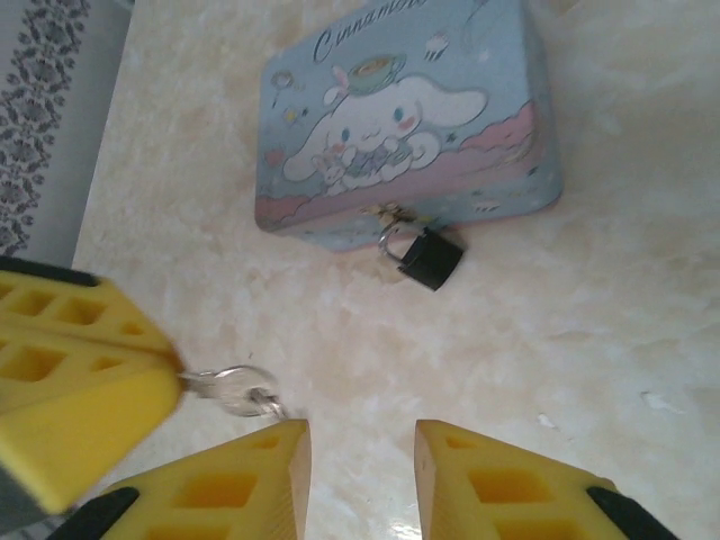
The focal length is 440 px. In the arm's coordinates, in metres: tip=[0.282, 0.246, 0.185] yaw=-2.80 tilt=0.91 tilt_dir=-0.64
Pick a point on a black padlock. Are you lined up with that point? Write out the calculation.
Black padlock: pixel (430, 258)
Where the gripper would land if lowered straight down: (554, 411)
Offset right in the picture ~ -0.055 m
Offset up in the picture ~ 0.089 m
Picture right, in the arm's axes = (cos(yaw), sin(yaw)) = (cos(-2.80), sin(-2.80)) = (-0.942, -0.335)
Picture up, in the arm's axes = (-sin(yaw), cos(yaw)) = (0.335, -0.942)
Move = offset right * picture right + offset up * picture up = -0.055 * (-0.942, -0.335) + 0.089 * (0.335, -0.942) = (0.082, -0.065) m
Target = tip + move = (0.282, 0.246) + (0.082, -0.065) = (0.364, 0.181) m
Length of the move = sqrt(0.082**2 + (-0.065)**2) = 0.105 m
Lined up (within 0.02 m)? 0.105 >= 0.02, so no
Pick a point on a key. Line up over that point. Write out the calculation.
Key: pixel (224, 388)
Where the gripper would land if lowered straight down: (554, 411)
Offset right in the picture ~ -0.039 m
Offset up in the picture ~ 0.012 m
Picture right, in the arm's axes = (cos(yaw), sin(yaw)) = (cos(-2.80), sin(-2.80)) = (-0.942, -0.335)
Picture up, in the arm's axes = (-sin(yaw), cos(yaw)) = (0.335, -0.942)
Move = offset right * picture right + offset up * picture up = -0.039 * (-0.942, -0.335) + 0.012 * (0.335, -0.942) = (0.041, 0.002) m
Target = tip + move = (0.282, 0.246) + (0.041, 0.002) = (0.323, 0.248) m
Length of the move = sqrt(0.041**2 + 0.002**2) = 0.041 m
Already lined up (within 0.02 m)? 0.041 >= 0.02, so no
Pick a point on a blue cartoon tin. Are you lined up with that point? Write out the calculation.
Blue cartoon tin: pixel (406, 113)
Where the gripper would land if lowered straight down: (554, 411)
Offset right in the picture ~ -0.039 m
Offset up in the picture ~ 0.152 m
Picture right, in the arm's axes = (cos(yaw), sin(yaw)) = (cos(-2.80), sin(-2.80)) = (-0.942, -0.335)
Picture up, in the arm's axes = (-sin(yaw), cos(yaw)) = (0.335, -0.942)
Move = offset right * picture right + offset up * picture up = -0.039 * (-0.942, -0.335) + 0.152 * (0.335, -0.942) = (0.088, -0.130) m
Target = tip + move = (0.282, 0.246) + (0.088, -0.130) = (0.370, 0.116) m
Length of the move = sqrt(0.088**2 + (-0.130)**2) = 0.157 m
Lined up (within 0.02 m)? 0.157 >= 0.02, so no
